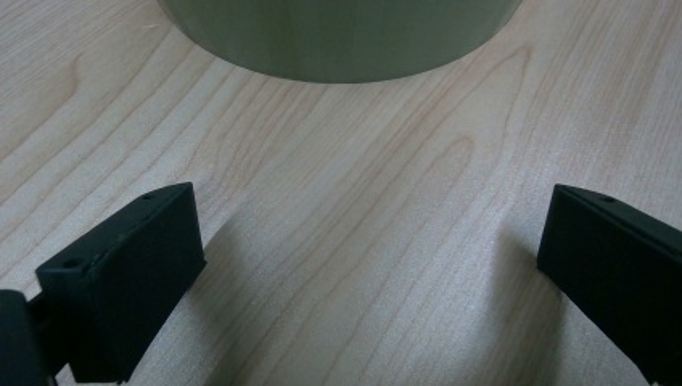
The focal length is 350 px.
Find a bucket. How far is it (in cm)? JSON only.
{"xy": [338, 37], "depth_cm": 10.4}
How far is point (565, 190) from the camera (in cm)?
7.8
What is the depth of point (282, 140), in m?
0.112
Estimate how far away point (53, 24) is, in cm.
13.4
